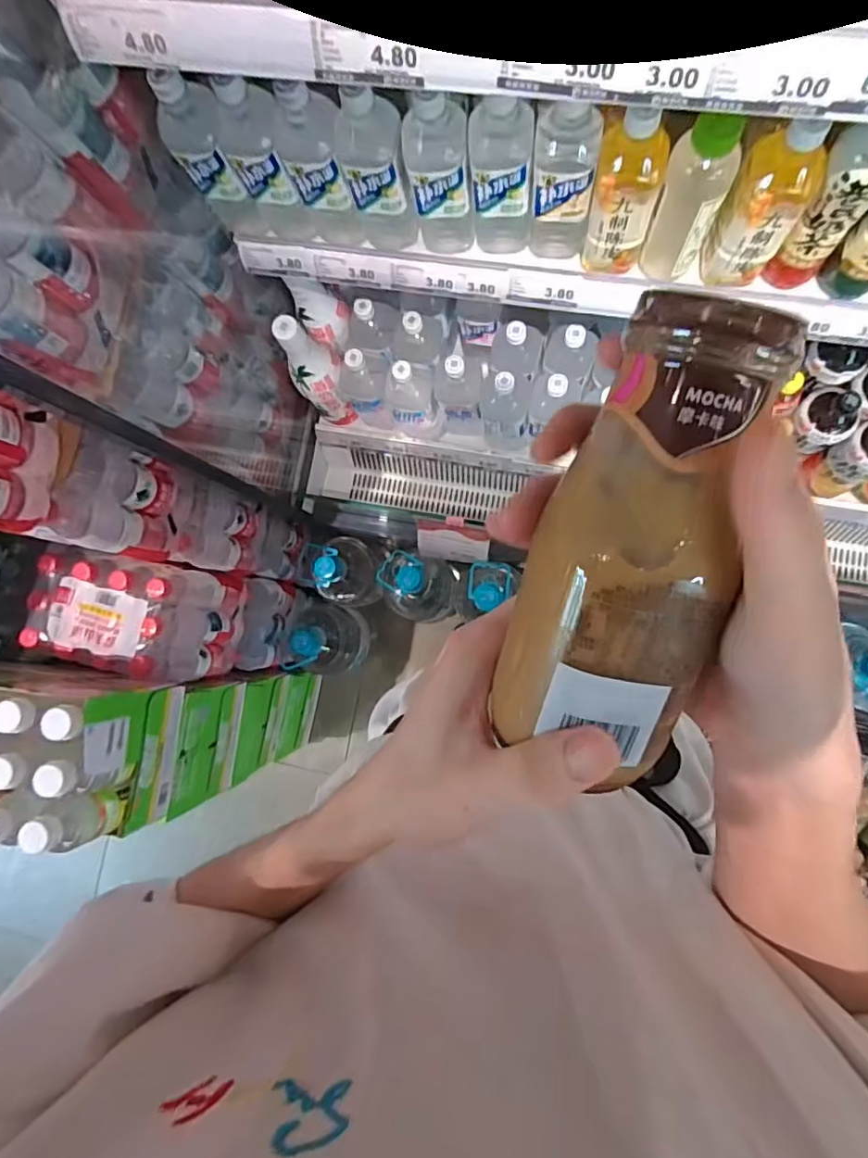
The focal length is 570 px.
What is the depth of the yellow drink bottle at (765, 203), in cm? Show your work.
Opposite edges: (806, 120), (729, 287)
Actual span ≈ 18.6 cm
Apparent span = √((806 - 729)² + (287 - 120)²) = 184 px
Distance from the camera = focal length · actual span / apparent span = 570 · 18.6 / 184 = 57.6 cm
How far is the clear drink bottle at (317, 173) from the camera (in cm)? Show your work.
Opposite edges: (297, 81), (328, 244)
Actual span ≈ 18.5 cm
Apparent span = √((328 - 297)² + (244 - 81)²) = 166 px
Distance from the camera = focal length · actual span / apparent span = 570 · 18.5 / 166 = 63.5 cm
